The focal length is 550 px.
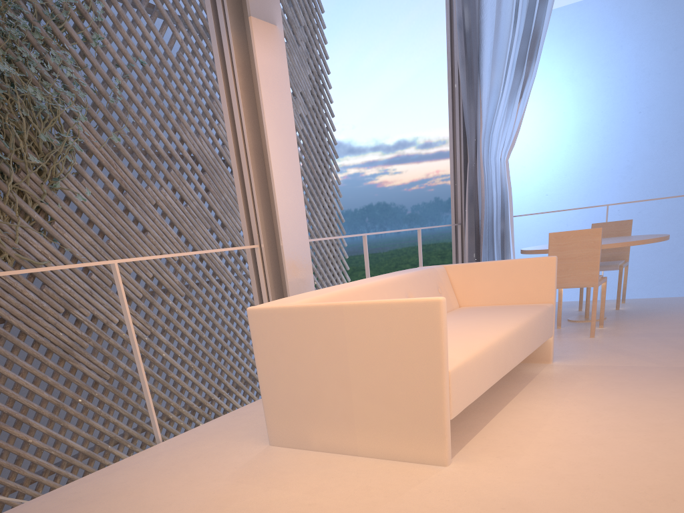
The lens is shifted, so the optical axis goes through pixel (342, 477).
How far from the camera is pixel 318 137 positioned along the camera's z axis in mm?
4926

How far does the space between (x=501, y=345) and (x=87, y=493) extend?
3.51 ft

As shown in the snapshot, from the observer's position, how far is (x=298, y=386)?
51.4 inches

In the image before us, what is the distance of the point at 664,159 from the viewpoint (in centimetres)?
745

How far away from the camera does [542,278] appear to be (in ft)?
5.96

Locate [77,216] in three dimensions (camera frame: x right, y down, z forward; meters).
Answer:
(-1.37, -1.35, 2.83)

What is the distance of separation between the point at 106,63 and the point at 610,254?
9.36 feet

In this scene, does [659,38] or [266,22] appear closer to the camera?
[266,22]

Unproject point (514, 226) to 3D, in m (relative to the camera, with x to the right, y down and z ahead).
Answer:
(2.75, -3.99, 8.75)

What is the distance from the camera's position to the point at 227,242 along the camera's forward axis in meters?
3.92

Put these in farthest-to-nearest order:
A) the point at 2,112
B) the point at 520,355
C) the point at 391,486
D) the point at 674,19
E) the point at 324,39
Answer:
the point at 674,19 > the point at 324,39 > the point at 2,112 > the point at 520,355 > the point at 391,486

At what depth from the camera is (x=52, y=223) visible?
2733mm

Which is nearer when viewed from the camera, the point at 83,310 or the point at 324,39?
the point at 83,310

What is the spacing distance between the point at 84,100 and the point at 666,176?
25.4ft

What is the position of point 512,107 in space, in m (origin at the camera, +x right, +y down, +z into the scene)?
(0.89, -1.93, 2.87)

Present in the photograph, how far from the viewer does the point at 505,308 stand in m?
1.75

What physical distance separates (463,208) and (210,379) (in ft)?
6.45

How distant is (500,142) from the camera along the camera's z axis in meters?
2.97

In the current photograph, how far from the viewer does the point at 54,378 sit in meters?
2.86

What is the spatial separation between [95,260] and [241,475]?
7.62 feet

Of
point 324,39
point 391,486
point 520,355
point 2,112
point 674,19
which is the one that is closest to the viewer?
point 391,486

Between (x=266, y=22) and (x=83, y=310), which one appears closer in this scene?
(x=266, y=22)

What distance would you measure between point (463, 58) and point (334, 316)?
94.2 inches
